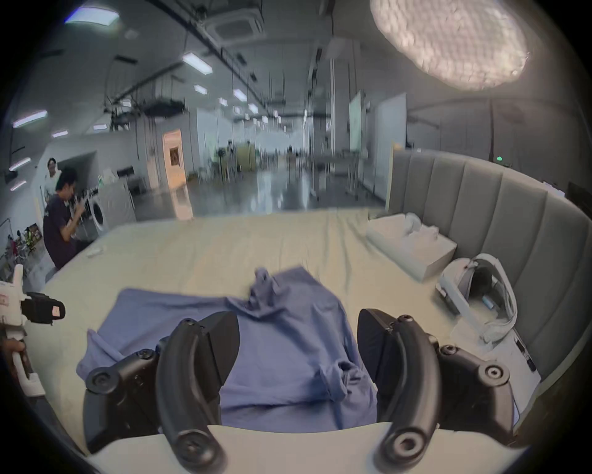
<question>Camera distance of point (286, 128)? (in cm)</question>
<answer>Approximately 608.6 cm.</answer>
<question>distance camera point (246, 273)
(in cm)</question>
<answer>47.5 cm.</answer>
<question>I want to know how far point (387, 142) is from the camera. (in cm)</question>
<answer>Roughly 248.2 cm.</answer>
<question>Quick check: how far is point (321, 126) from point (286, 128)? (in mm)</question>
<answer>Estimated: 1386 mm.</answer>
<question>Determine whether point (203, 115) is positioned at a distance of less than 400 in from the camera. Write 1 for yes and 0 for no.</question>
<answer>1</answer>
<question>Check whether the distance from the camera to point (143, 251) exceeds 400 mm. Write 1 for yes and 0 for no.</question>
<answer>1</answer>
